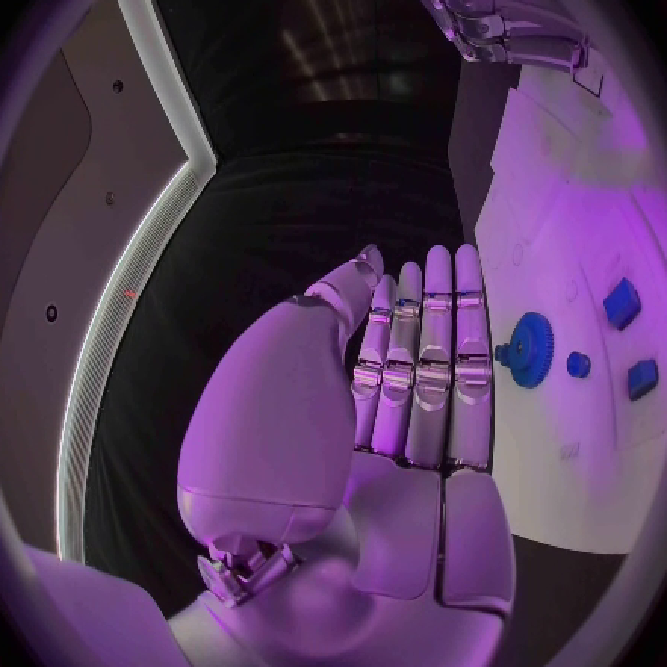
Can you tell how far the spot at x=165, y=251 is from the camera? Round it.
about 39 inches
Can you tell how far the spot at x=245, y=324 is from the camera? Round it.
about 28 inches
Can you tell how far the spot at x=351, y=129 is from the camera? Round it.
about 39 inches
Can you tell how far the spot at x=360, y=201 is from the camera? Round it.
about 34 inches
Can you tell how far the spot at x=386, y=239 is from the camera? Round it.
about 30 inches
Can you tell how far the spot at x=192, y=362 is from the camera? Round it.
about 28 inches
